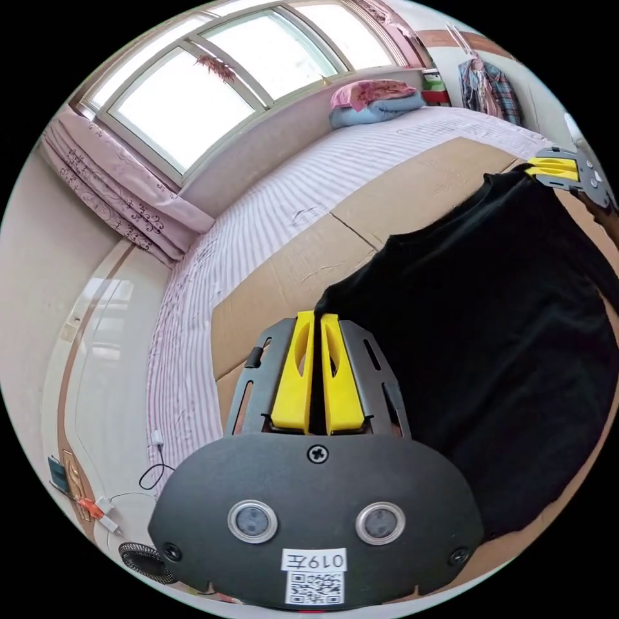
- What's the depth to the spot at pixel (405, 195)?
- 0.434 m
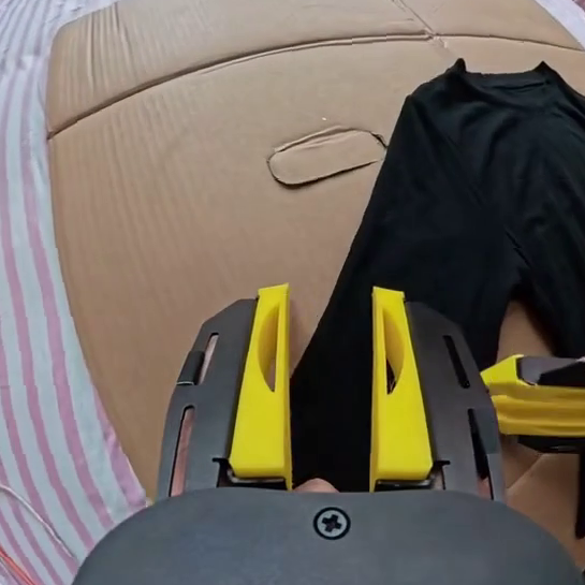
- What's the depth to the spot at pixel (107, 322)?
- 0.250 m
